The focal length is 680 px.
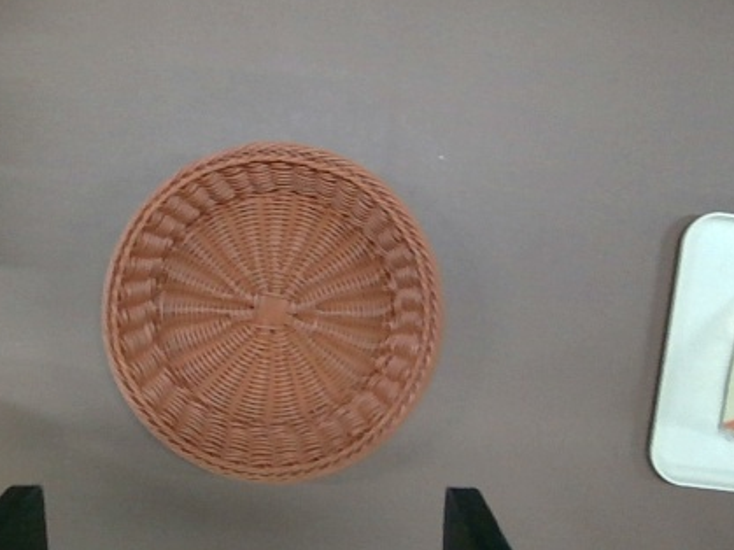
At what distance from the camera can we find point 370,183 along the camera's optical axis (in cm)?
58.6

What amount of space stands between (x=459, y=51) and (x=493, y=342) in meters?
0.277

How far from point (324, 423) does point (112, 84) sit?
36.9 cm

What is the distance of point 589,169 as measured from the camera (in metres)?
0.672

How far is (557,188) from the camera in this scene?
66.8 centimetres

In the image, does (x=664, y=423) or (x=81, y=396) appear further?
(x=664, y=423)

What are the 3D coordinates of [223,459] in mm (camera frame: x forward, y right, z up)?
(584, -126, -162)

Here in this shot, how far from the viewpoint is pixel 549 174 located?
66.7 centimetres

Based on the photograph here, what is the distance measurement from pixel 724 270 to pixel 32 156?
26.27 inches

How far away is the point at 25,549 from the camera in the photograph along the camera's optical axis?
13.1 cm

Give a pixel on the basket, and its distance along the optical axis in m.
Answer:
(274, 309), 0.621 m

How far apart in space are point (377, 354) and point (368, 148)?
193mm

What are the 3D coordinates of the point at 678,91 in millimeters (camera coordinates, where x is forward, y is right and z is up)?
(682, 297, 176)

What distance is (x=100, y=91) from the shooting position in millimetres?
610

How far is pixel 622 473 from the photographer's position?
68.4 centimetres

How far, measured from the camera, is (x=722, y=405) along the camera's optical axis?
69.3 cm

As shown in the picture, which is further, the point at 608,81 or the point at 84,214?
the point at 608,81
